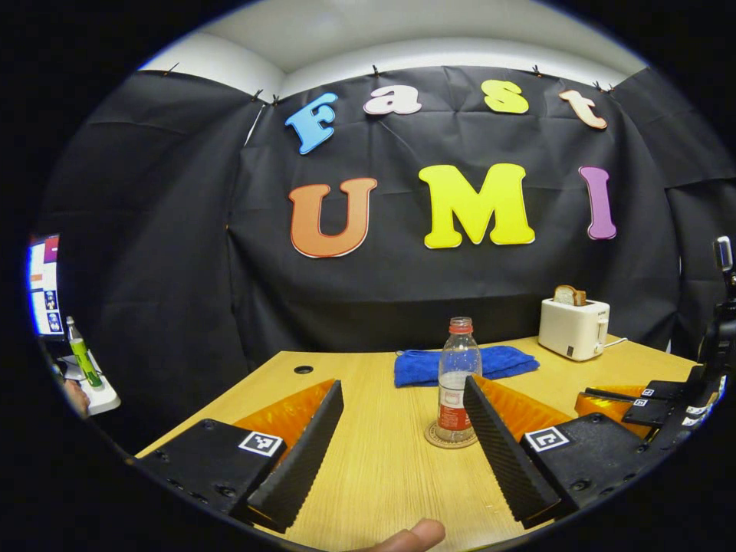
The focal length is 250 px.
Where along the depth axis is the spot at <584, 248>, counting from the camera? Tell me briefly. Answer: Looking through the camera, the spot at <584, 248> is about 540 mm away.
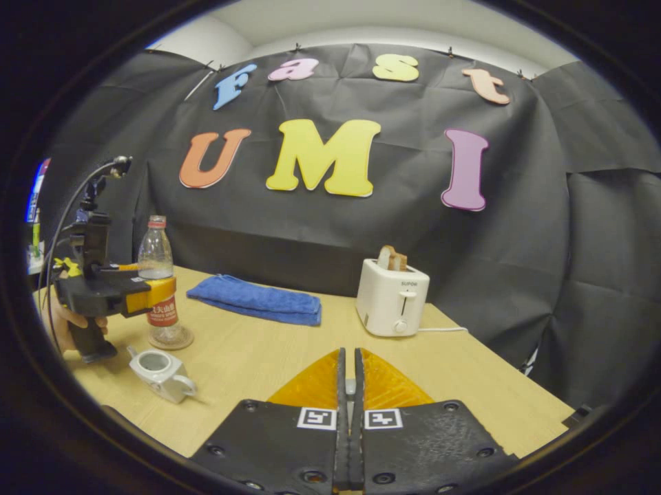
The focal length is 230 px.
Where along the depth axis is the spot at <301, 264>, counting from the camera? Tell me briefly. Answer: Looking through the camera, the spot at <301, 264> is about 684 mm away.
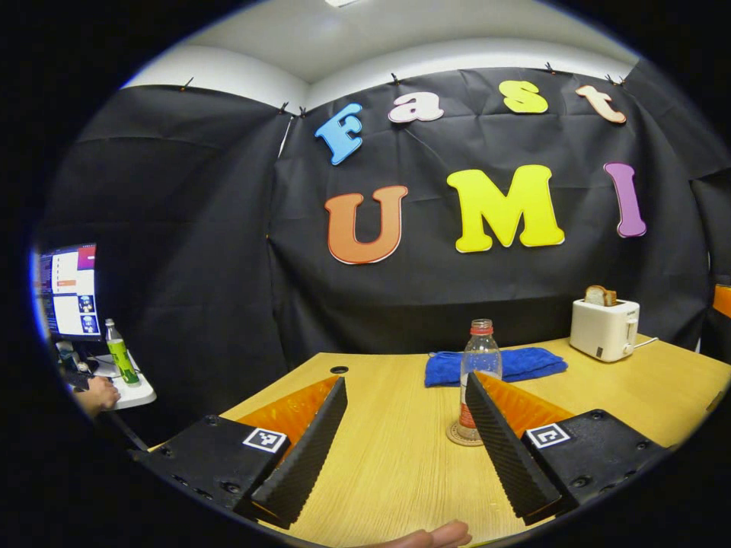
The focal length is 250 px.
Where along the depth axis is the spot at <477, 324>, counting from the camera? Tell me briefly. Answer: Looking through the camera, the spot at <477, 324> is about 287 mm away.
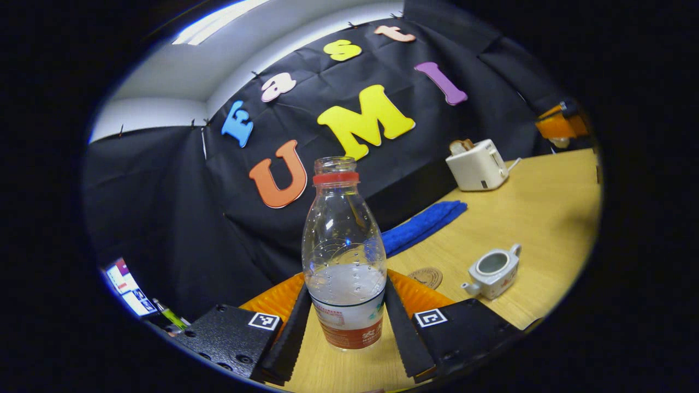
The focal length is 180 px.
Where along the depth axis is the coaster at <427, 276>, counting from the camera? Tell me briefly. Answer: Looking through the camera, the coaster at <427, 276> is about 258 mm away.
